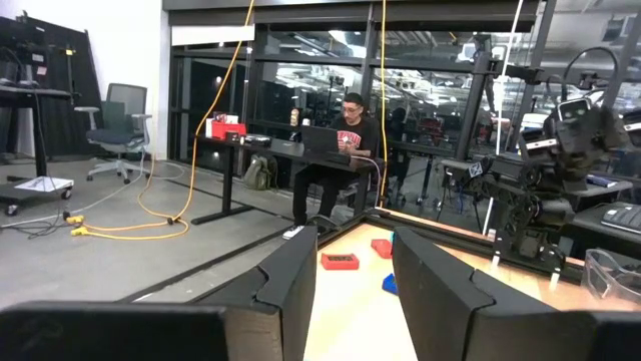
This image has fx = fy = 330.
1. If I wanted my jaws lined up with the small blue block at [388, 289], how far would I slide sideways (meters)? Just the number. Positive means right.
+0.091
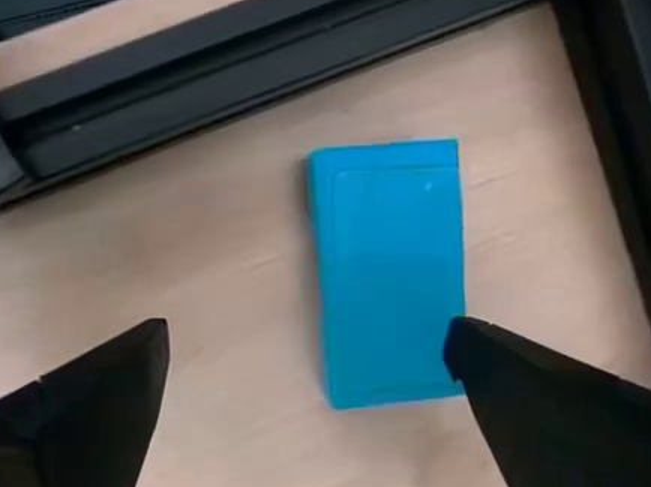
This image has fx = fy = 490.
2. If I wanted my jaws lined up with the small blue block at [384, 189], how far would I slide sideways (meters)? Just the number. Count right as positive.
+0.016
